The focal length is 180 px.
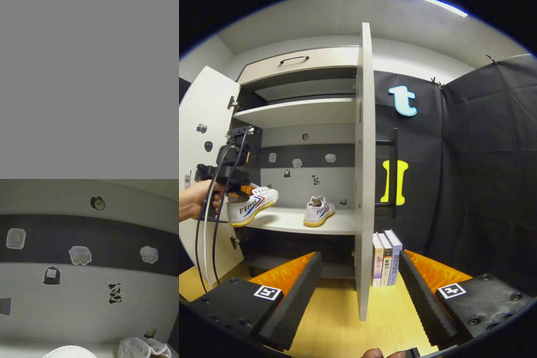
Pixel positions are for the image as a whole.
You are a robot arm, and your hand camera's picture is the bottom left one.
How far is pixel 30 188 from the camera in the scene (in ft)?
1.115

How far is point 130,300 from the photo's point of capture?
1.414 feet

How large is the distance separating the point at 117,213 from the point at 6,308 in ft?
1.166

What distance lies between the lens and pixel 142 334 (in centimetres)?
45.9

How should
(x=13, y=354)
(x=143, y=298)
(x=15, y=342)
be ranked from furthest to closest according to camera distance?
(x=143, y=298)
(x=15, y=342)
(x=13, y=354)

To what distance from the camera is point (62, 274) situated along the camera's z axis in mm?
383

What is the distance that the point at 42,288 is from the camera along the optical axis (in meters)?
0.378

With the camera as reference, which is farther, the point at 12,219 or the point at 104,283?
the point at 104,283

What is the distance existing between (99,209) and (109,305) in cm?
24.8

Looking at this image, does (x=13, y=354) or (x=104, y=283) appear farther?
(x=104, y=283)

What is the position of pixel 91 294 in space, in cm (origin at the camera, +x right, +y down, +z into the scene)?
(0.6, 6.5, 40.6)

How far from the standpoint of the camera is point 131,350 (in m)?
0.323

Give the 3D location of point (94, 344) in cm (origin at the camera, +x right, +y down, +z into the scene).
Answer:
(2.2, 21.6, 42.6)

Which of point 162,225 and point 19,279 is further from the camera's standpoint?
point 162,225

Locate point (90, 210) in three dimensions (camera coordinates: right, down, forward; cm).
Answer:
(0.9, -14.3, 37.7)

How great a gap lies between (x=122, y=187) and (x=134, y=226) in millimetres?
110

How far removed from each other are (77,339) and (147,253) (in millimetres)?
296

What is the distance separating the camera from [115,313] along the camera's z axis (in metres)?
0.428

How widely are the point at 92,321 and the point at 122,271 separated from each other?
15.4 centimetres

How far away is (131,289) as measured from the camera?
0.427 metres

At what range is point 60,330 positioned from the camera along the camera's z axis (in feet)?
1.321

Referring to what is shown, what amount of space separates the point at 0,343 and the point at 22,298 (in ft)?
0.459

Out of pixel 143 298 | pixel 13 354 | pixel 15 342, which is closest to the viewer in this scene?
pixel 13 354
